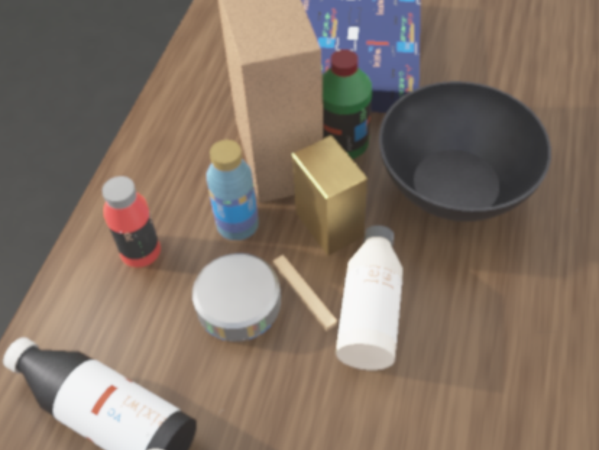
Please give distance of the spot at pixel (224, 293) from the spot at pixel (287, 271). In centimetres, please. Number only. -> 8
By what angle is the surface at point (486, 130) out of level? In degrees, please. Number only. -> 55
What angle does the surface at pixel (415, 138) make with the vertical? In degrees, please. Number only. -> 37
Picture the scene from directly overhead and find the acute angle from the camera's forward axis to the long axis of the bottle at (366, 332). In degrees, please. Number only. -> 12
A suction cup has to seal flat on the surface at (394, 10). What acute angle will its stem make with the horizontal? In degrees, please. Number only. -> 90
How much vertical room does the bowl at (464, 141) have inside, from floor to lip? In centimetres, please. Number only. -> 7
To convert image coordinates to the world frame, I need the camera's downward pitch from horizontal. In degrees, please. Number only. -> 55
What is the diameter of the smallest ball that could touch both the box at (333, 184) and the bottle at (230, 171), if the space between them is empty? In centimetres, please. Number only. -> 4
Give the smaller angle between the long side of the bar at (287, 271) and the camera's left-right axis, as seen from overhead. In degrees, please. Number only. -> 55
